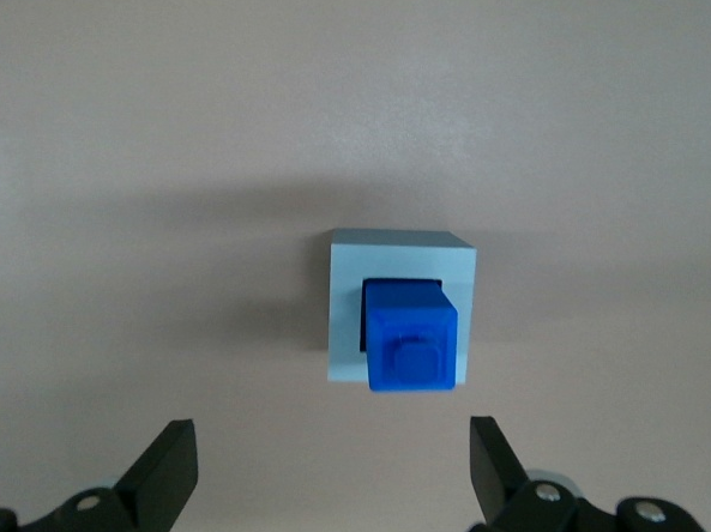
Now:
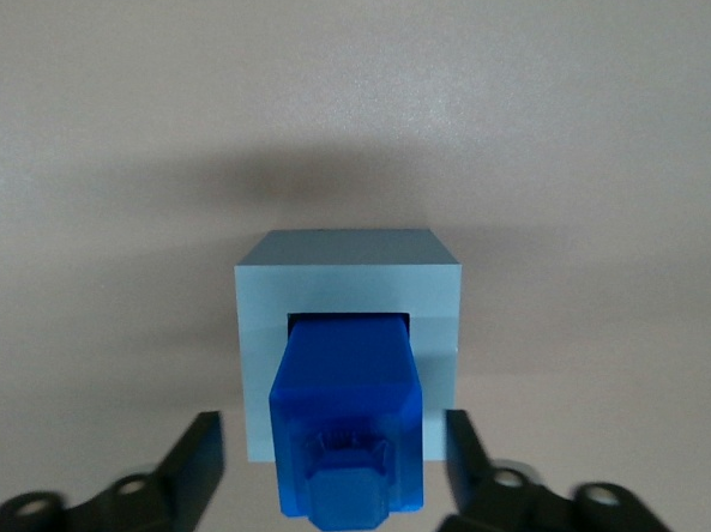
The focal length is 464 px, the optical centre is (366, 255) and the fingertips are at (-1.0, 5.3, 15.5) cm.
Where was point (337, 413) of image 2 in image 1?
[410, 323]
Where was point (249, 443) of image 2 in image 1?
[331, 368]
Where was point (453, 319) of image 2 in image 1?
[470, 285]
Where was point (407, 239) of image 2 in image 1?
[435, 236]
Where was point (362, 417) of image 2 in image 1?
[425, 326]
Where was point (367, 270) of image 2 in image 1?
[416, 250]
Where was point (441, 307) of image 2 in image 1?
[463, 276]
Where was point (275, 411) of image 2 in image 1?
[373, 323]
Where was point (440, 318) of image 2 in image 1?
[462, 283]
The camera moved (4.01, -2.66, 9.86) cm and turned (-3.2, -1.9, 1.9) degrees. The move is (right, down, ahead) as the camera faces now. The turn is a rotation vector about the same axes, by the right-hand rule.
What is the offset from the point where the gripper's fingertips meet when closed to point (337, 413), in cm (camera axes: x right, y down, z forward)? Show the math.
Same point in image 1: (410, 323)
Lens distortion: small
With the camera's turn undone = (410, 323) rotated by (3.2, 1.9, -1.9) degrees = (427, 295)
Disparity in y = 295 - 413 = -118 px
Pixels from centre = 295 - 255 = 40 px
Depth = (focal length × move down - pixels from centre × move ahead) / disparity = (464 × (-2.66) - 40 × 9.86) / (-118) = (-1234.24 - 394.4) / (-118) = -1628.64 / (-118) = 13.8 cm
Right of the camera = (x - centre x) × depth / focal length = (337 - 366) × 13.8 / 464 = -0.9 cm
Down from the camera = (y - centre y) × depth / focal length = (413 - 255) × 13.8 / 464 = 4.7 cm
Offset = (right, down, depth) - fingertips = (-0.9, 4.7, 13.8) - (-1.0, 5.3, 15.5) = (0.1, -0.6, -1.7) cm
Between the fingers? yes
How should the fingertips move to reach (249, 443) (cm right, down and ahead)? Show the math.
Same point in image 1: (331, 368)
Lens distortion: small
With the camera's turn undone = (331, 368) rotated by (3.2, 1.9, -1.9) degrees = (350, 342)
Disparity in x = 350 - 249 = 101 px
Pixels from centre = 350 - 366 = -16 px
Depth = (focal length × move right - pixels from centre × move ahead) / disparity = (464 × 4.01 - (-16) × 9.86) / 101 = (1860.64 - (-157.76)) / 101 = 2018.4 / 101 = 20.0 cm
Right of the camera = (x - centre x) × depth / focal length = (249 - 366) × 20.0 / 464 = -5.0 cm
Down from the camera = (y - centre y) × depth / focal length = (443 - 255) × 20.0 / 464 = 8.1 cm
Offset = (right, down, depth) - fingertips = (-5.0, 8.1, 20.0) - (-1.0, 5.3, 15.5) = (-4.0, 2.8, 4.5) cm
Between the fingers? no
